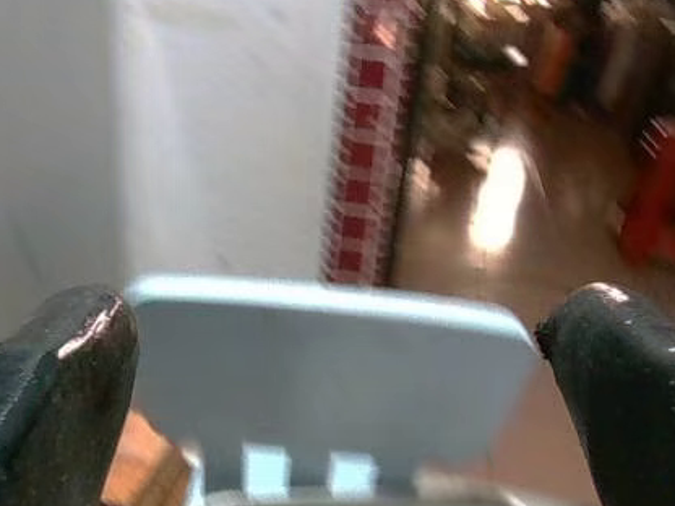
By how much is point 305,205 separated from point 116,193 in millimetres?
265

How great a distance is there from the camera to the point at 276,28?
2.725 ft

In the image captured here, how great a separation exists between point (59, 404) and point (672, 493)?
0.220 ft

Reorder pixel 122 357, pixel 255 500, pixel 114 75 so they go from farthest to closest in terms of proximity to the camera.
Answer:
pixel 114 75 → pixel 255 500 → pixel 122 357

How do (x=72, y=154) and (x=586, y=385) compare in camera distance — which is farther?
(x=72, y=154)

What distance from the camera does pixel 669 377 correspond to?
0.248 ft

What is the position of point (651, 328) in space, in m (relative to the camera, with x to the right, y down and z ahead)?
(0.040, 0.010, 0.086)

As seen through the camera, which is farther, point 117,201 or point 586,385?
point 117,201

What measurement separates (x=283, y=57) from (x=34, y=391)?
0.820 metres

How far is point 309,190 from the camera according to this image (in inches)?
35.55

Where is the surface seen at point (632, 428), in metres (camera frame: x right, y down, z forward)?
(0.036, 0.022, 0.082)

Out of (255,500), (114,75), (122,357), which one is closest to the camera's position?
(122,357)

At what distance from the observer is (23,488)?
2.42 inches

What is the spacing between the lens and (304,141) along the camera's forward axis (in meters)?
0.878

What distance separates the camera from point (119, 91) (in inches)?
34.66

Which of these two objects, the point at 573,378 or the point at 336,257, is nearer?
the point at 573,378

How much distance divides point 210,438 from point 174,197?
41.0cm

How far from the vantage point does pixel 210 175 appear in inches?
36.23

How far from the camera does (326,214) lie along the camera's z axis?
0.908m

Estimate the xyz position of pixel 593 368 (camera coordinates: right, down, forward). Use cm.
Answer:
(3.5, 1.6, 9.2)

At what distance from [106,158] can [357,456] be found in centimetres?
51.9

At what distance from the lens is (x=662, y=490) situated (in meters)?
0.074

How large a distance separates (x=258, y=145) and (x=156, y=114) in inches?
5.82
